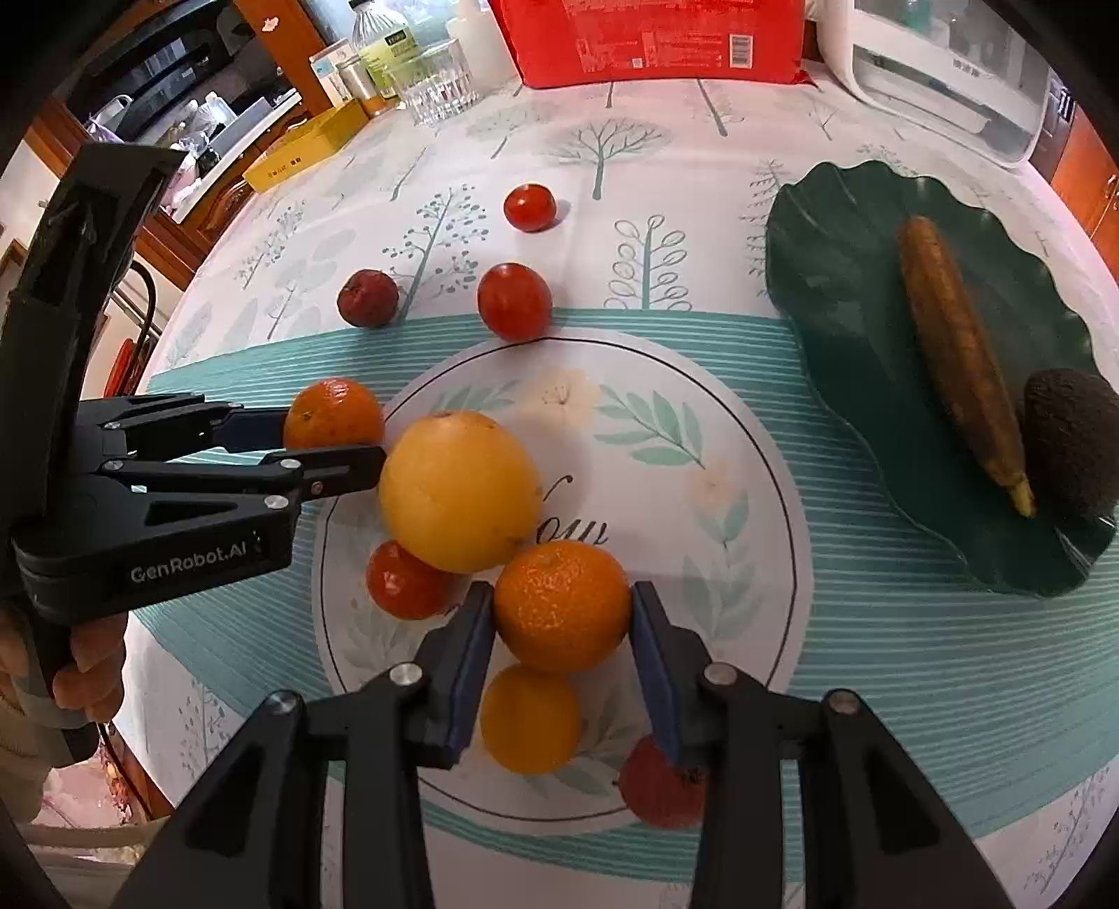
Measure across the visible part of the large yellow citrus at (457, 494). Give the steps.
Real size ≈ 4.8 cm
Endpoints: (411, 554), (508, 431)
Size in the image = sqrt((508 - 411)^2 + (554 - 431)^2) = 157 px
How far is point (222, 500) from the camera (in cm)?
8.4
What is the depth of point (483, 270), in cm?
20.3
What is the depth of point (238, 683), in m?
0.162
